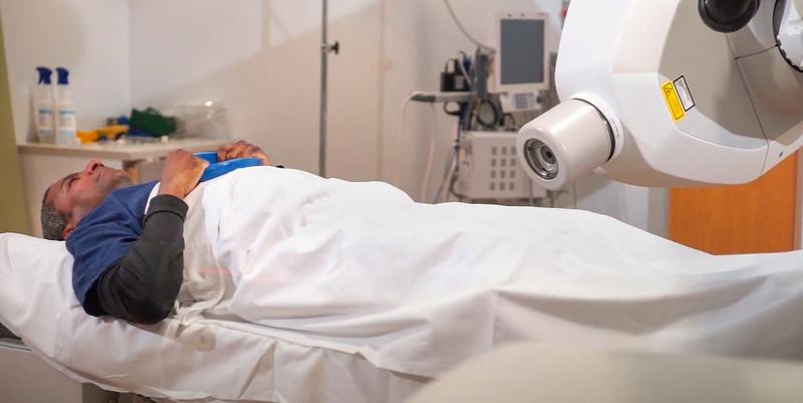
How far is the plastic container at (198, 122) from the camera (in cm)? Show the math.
Opposite edges: (176, 119), (228, 119)
Physical size ≈ 17.6 cm
Size in the image = 228 − 176 = 52 px
Focal length ≈ 780 px
Depth = focal length × physical size ÷ size in the image = 780 × 17.6 ÷ 52 = 264.0 cm
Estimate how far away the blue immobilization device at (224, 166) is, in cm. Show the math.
Opposite edges: (201, 176), (262, 164)
Physical size ≈ 12.6 cm
Size in the image = √((262 − 201)² + (176 − 164)²) = 62 px
Depth = focal length × physical size ÷ size in the image = 780 × 12.6 ÷ 62 = 158.5 cm
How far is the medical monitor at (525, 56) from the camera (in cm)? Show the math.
Opposite edges: (522, 13), (521, 87)
Physical size ≈ 24.8 cm
Size in the image = √((522 − 521)² + (87 − 13)²) = 74 px
Depth = focal length × physical size ÷ size in the image = 780 × 24.8 ÷ 74 = 261.4 cm
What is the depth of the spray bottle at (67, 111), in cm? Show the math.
Opposite edges: (63, 67), (66, 145)
Physical size ≈ 24.8 cm
Size in the image = √((66 − 63)² + (145 − 67)²) = 78 px
Depth = focal length × physical size ÷ size in the image = 780 × 24.8 ÷ 78 = 248.0 cm
